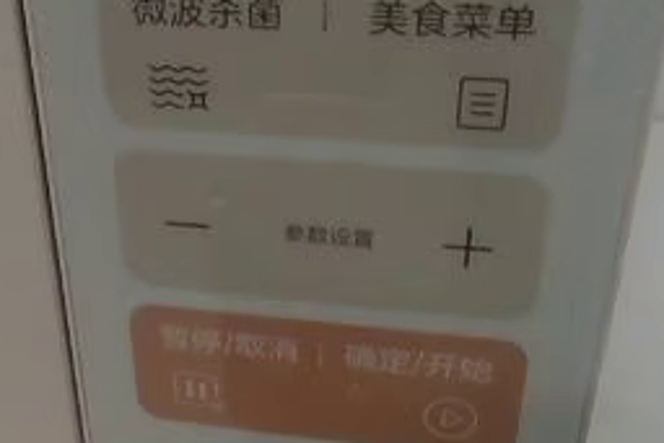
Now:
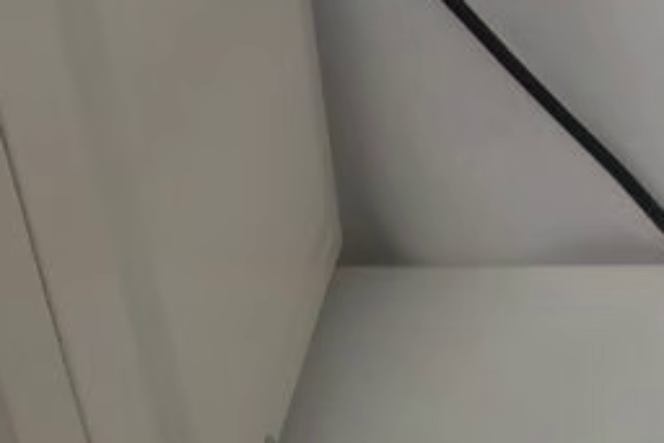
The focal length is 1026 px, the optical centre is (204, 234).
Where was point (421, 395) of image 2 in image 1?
[642, 245]
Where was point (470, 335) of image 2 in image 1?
out of view
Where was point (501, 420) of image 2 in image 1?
out of view
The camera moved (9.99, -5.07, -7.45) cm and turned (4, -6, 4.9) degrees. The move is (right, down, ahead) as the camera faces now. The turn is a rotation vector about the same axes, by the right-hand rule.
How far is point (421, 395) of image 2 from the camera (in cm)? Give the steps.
Same point in image 1: (642, 245)
Lens distortion: small
Corrected for the turn = (642, 245) rotated by (-4, 6, -4.9) degrees = (779, 275)
Parallax in x = 779 − 421 = 358 px
Pixels from centre = 779 − 204 = 575 px
Depth = (focal length × move right − pixels from centre × move ahead) ÷ parallax = (1026 × 9.99 − 575 × (-7.45)) ÷ 358 = (10249.74 − (-4283.75)) ÷ 358 = 14533.49 ÷ 358 = 40.6 cm
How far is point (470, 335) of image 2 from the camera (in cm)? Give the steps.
Same point in image 1: out of view, so can't triangulate
Depth by eye ≈ 43.4 cm
